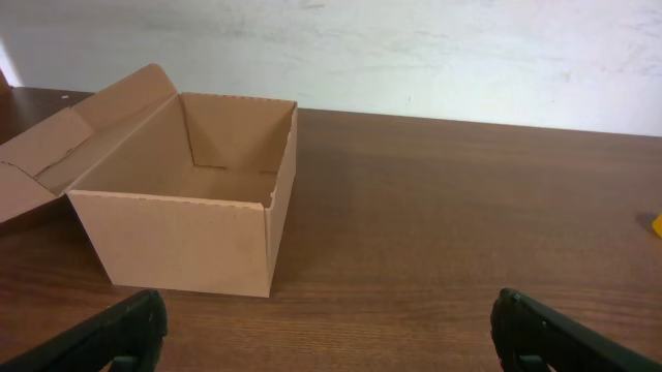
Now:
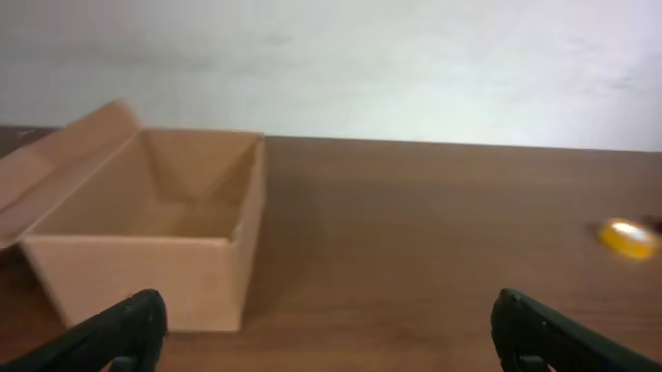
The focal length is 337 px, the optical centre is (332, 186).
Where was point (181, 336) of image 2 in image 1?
[214, 298]
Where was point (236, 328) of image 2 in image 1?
[266, 294]
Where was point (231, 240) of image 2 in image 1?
[265, 205]
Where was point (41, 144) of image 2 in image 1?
[83, 106]
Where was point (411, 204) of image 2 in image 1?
[445, 183]
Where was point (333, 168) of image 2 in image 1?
[365, 143]
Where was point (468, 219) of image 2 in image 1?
[505, 202]
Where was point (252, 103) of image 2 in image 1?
[286, 74]
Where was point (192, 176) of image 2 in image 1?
[226, 143]
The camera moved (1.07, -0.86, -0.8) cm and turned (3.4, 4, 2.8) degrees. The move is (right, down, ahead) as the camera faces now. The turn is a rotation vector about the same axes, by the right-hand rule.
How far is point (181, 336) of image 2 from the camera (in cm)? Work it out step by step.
Match in image 1: (214, 298)
Lens distortion: small
Corrected for the turn = (214, 298) rotated by (-3.4, -4, -2.8) degrees = (190, 331)
Shift in x = 190 - 181 = 9 px, too small to triangulate
Depth ≈ 27.7 cm
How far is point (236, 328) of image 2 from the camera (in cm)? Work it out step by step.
Match in image 1: (266, 294)
Lens distortion: small
Corrected for the turn = (266, 294) rotated by (-3.4, -4, -2.8) degrees = (246, 322)
Shift in x = 246 - 236 = 10 px
Pixels from centre = 246 - 332 = -86 px
Depth = (focal length * move right - pixels from centre * move ahead) / shift = (337 * 1.07 - (-86) * (-0.8)) / 10 = (360.59 - 68.8) / 10 = 291.79 / 10 = 29.2 cm
